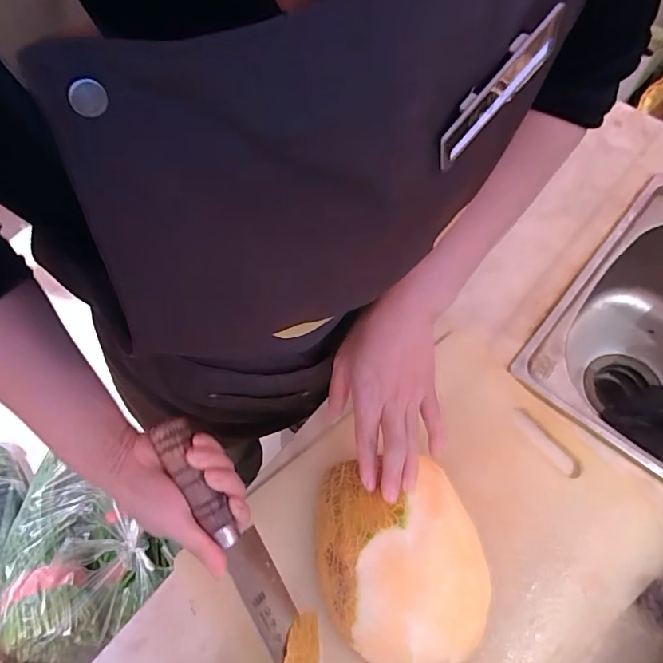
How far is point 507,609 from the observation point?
41.0cm

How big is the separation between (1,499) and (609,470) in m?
1.226

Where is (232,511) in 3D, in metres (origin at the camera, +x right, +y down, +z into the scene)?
(-0.077, 0.141, 0.344)

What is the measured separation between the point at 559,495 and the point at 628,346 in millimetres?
360

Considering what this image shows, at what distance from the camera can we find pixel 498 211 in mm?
392

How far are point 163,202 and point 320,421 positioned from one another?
0.328m

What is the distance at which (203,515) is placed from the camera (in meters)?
0.332

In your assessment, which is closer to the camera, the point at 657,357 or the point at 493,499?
the point at 493,499

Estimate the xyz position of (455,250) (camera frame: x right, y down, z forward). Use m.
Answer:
(0.093, -0.059, 0.385)

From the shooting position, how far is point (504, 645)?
0.396 m

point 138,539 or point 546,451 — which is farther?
point 138,539

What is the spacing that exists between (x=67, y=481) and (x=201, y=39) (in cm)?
112.7

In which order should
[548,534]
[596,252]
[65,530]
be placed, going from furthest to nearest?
1. [65,530]
2. [596,252]
3. [548,534]

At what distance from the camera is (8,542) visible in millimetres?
928

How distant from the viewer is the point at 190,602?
0.391m

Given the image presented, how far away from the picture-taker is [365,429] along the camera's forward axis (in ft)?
1.266

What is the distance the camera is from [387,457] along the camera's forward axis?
1.247ft

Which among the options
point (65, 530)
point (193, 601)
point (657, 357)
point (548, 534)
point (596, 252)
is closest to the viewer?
point (193, 601)

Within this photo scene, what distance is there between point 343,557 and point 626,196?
584 millimetres

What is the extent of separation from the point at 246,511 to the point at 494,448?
0.268m

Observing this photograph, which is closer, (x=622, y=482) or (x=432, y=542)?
(x=432, y=542)

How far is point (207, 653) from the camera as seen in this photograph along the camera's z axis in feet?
1.238

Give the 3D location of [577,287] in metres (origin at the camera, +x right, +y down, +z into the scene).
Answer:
(0.284, -0.045, 0.593)
